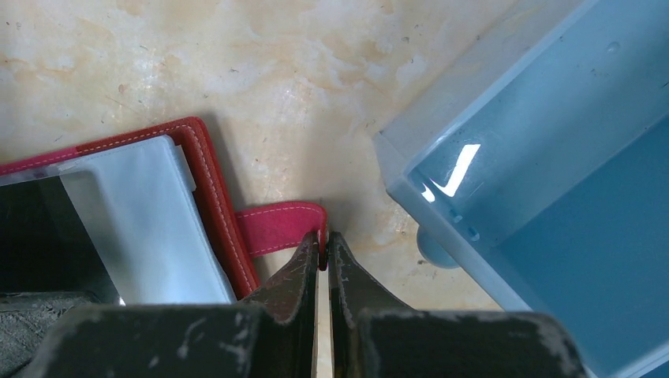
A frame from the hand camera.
measured depth of point (298, 230) ... 5.8 in
point (126, 283) / point (238, 129) distance ... 3.3 in
farthest of point (126, 283) and point (577, 294) ... point (126, 283)
point (238, 129) observed depth ... 5.4 in
estimated depth of point (201, 24) ... 5.0 in
Euclidean point (599, 187)–point (577, 294) ... 1.9 in
measured depth of point (523, 153) ... 5.3 in
